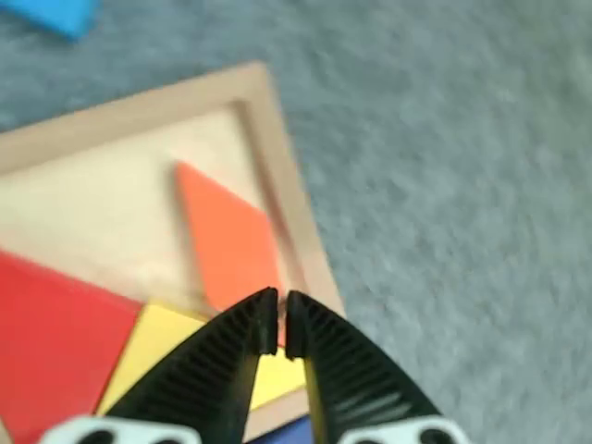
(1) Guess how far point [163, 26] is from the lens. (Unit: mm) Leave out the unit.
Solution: 136
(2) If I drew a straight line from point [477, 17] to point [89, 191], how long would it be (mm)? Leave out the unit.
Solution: 156
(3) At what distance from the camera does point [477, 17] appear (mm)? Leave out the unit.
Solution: 163
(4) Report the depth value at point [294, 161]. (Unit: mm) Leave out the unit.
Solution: 146
